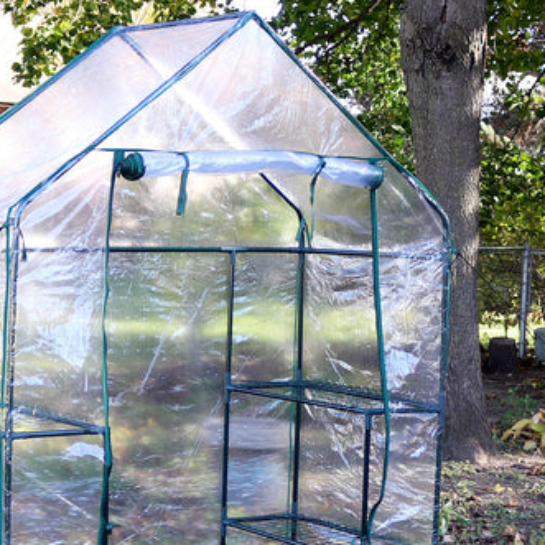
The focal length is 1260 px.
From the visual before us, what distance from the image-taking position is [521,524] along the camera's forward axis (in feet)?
26.8

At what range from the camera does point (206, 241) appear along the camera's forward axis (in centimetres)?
574

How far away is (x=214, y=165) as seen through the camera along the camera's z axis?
15.2ft

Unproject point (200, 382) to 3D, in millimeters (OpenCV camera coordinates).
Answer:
(-330, 503, 5753)

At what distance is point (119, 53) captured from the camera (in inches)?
201

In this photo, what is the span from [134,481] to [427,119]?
490cm

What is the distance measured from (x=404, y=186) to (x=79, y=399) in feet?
5.72

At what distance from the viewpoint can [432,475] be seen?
5.53 metres

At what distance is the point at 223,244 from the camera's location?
19.0 feet

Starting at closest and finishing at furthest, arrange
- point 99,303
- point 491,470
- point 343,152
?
1. point 99,303
2. point 343,152
3. point 491,470

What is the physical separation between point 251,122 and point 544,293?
1273 cm

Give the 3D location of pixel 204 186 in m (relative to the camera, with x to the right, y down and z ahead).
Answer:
(-0.30, -0.38, 5.70)

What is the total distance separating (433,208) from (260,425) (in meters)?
1.28

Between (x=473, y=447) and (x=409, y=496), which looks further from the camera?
(x=473, y=447)

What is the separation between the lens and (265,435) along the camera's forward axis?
19.4ft

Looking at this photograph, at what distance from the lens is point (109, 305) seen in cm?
539

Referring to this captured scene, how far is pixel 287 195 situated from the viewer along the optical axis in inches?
230

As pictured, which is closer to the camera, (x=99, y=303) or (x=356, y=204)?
(x=99, y=303)

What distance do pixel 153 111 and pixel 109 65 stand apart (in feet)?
1.72

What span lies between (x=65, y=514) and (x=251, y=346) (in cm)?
158

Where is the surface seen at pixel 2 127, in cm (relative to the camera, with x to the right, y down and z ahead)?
(-108, -58, 503)

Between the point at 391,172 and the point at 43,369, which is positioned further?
the point at 391,172

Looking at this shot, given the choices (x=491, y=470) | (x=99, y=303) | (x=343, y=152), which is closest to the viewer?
(x=99, y=303)
